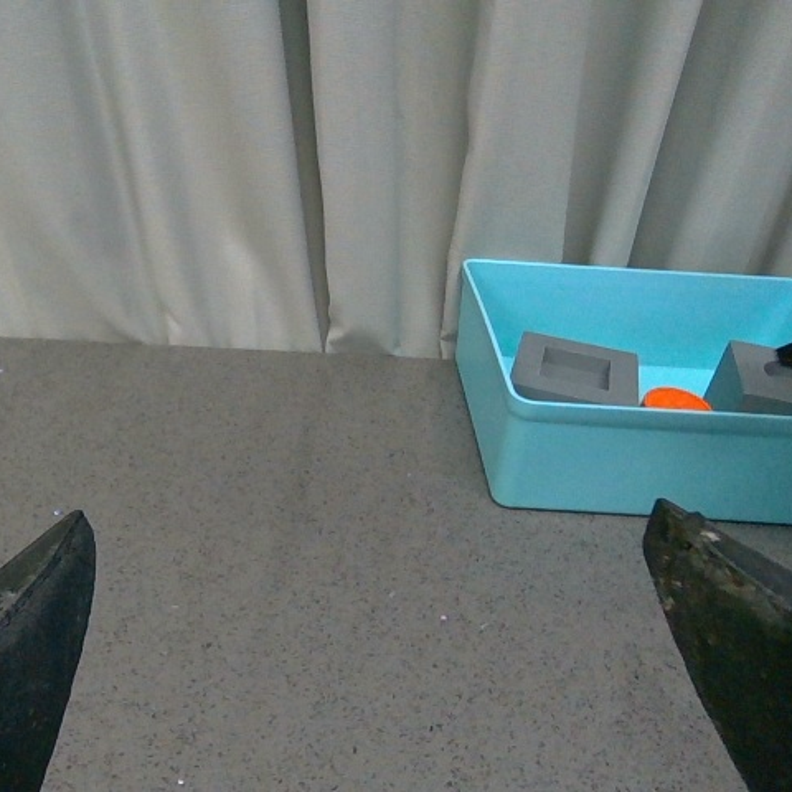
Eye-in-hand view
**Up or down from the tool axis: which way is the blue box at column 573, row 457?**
down

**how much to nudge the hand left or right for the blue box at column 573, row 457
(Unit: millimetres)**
right 179

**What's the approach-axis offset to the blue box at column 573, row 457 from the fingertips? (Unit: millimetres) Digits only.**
295

